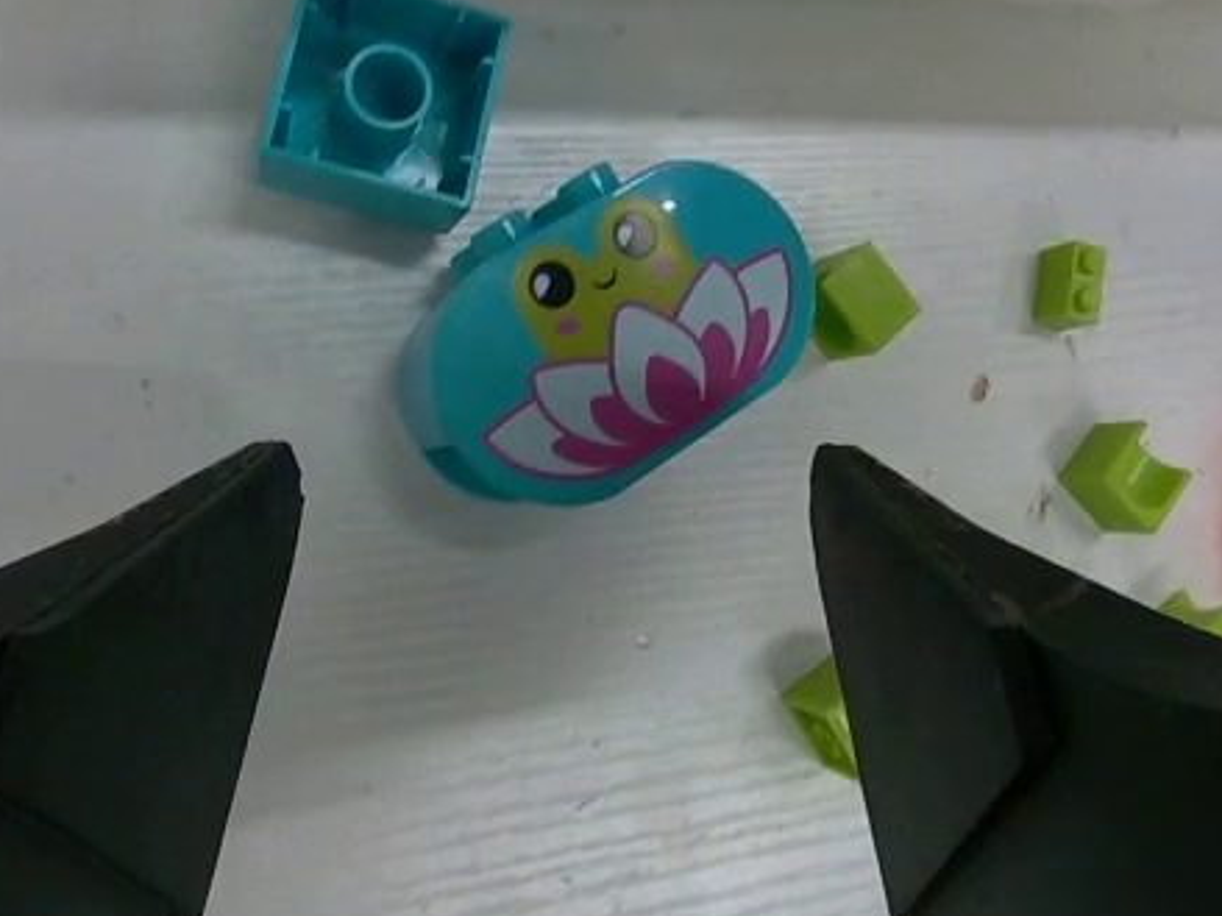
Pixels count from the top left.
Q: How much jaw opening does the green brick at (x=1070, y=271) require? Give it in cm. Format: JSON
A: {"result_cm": 1.2}
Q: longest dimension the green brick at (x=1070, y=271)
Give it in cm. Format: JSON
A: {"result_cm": 1.8}
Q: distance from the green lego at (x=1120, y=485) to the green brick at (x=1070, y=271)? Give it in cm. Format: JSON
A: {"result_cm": 4.2}
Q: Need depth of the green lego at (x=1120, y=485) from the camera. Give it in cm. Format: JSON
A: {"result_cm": 20.6}
